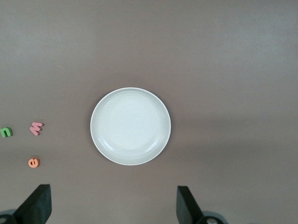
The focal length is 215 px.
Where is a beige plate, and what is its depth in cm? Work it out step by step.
Pixel: (129, 126)
Edge pixels: (89, 126), (170, 126)
Apparent span = 170 − 89 = 81 px
True span ≈ 20.0 cm
Depth = focal length × true span ÷ apparent span = 215 × 20.0 ÷ 81 = 53.1 cm
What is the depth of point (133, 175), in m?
0.578
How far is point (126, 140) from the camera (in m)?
0.555
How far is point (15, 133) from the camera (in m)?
0.557
